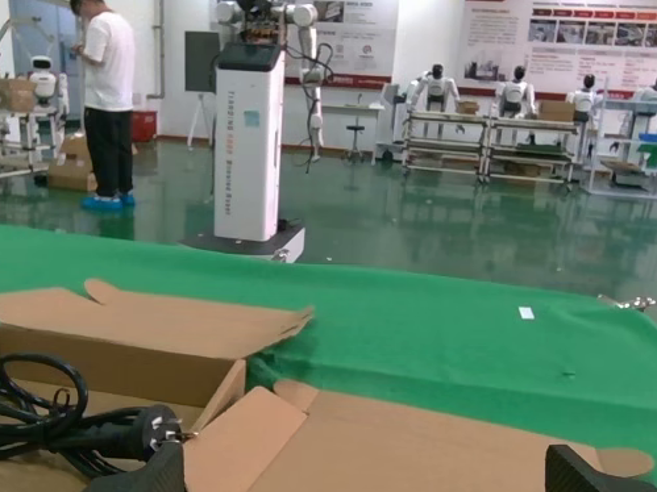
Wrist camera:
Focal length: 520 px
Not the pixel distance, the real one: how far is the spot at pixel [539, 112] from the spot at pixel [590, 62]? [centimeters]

~95.1 cm

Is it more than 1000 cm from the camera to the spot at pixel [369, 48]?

no

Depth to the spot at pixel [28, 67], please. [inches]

~213.9 in

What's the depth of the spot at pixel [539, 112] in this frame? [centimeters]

~572.9 cm

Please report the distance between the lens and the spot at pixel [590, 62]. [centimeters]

~591.9 cm

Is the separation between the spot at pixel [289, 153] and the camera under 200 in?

no

